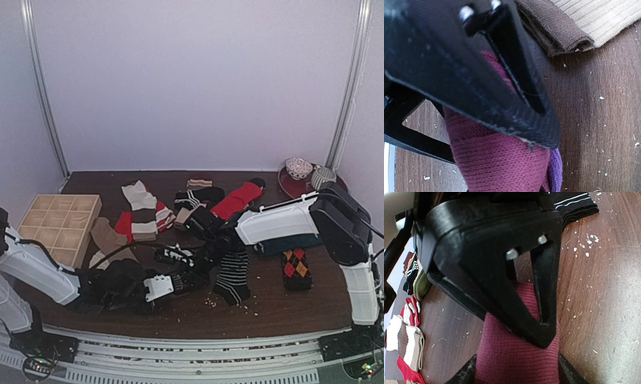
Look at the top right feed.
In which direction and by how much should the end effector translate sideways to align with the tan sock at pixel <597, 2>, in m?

Best guess: 0.065 m right.

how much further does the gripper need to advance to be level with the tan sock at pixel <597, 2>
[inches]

Looks like 2.1 in.

